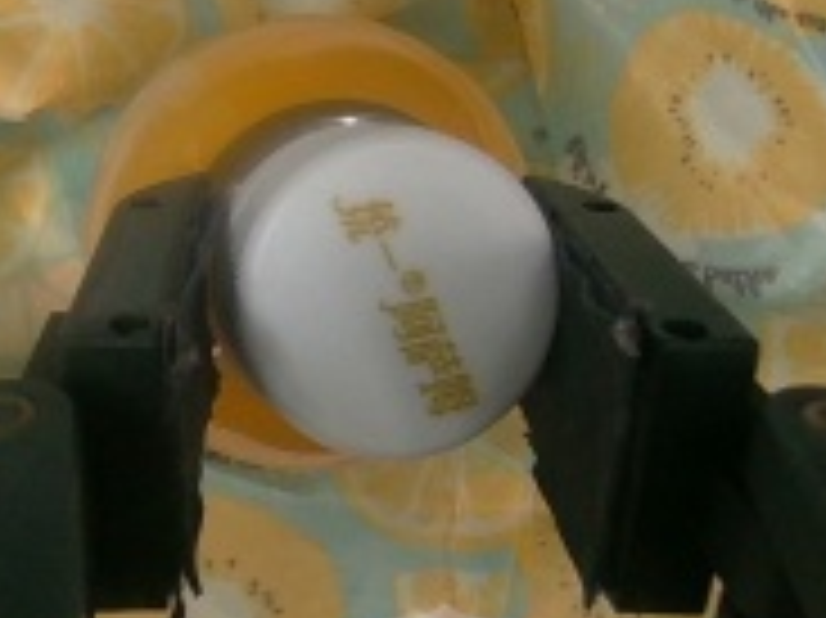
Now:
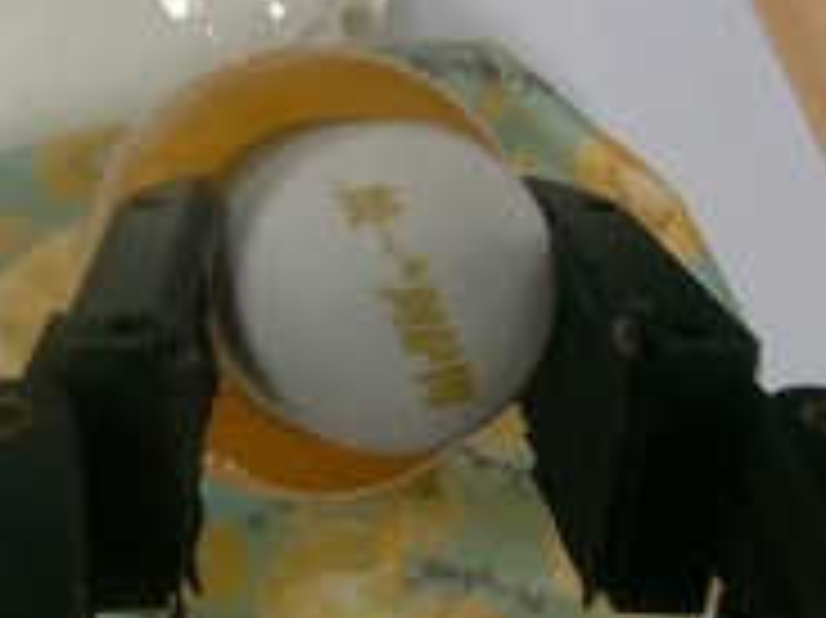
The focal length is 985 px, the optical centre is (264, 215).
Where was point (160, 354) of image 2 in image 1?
on the gripper
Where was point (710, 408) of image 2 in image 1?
on the gripper
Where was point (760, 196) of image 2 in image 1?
out of view
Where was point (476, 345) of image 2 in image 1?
moved
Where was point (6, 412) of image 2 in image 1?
on the gripper
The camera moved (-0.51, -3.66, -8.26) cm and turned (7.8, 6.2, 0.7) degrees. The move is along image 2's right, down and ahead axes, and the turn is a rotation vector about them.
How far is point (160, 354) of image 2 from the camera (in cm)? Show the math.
In image 1: it moves with the camera, so can't triangulate
Depth by eye ≈ 7.5 cm
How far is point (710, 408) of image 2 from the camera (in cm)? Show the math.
In image 1: it moves with the camera, so can't triangulate
Depth by eye ≈ 7.5 cm
